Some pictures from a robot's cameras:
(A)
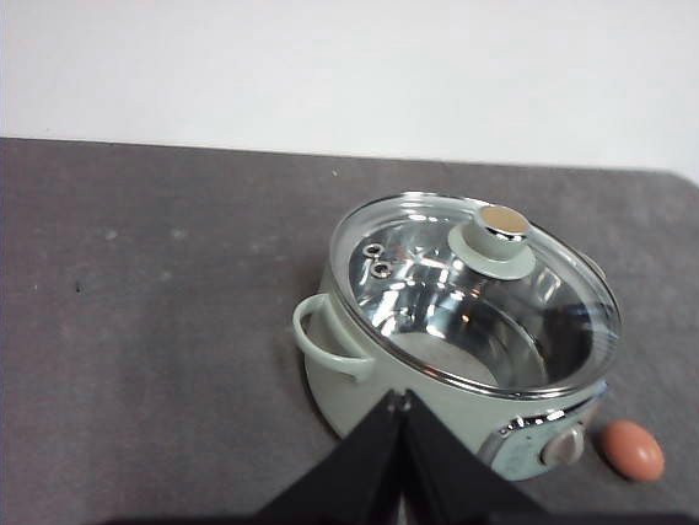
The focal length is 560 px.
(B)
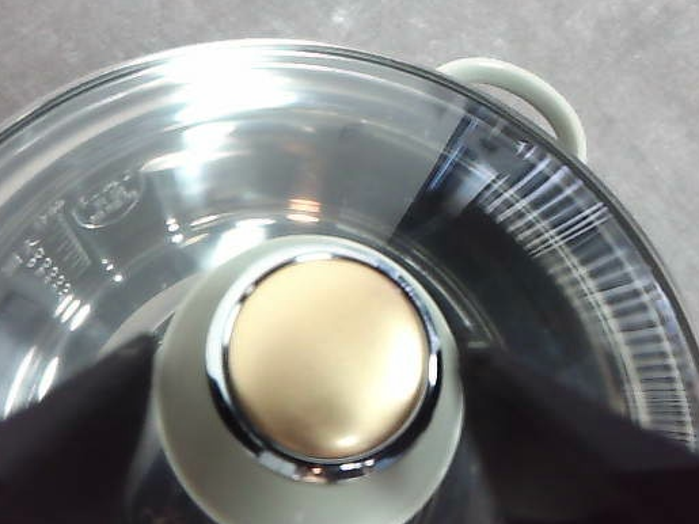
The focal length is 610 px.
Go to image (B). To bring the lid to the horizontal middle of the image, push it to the right.
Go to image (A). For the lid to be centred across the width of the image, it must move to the left.
